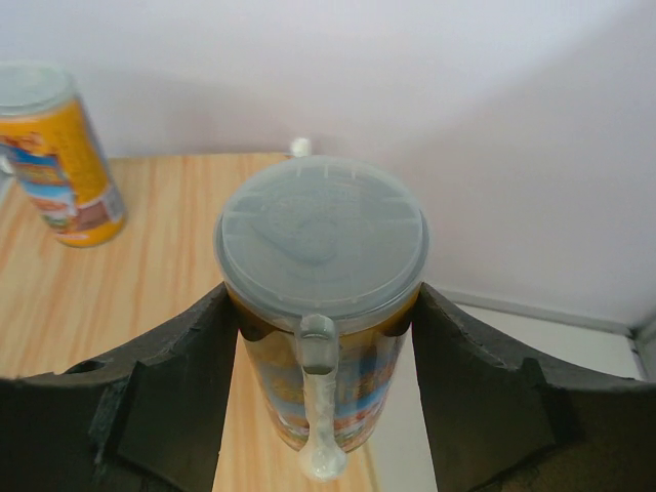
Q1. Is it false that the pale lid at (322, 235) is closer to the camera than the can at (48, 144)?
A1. no

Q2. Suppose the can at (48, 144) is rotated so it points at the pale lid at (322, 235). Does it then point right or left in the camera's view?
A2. right

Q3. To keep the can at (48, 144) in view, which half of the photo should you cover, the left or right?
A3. right

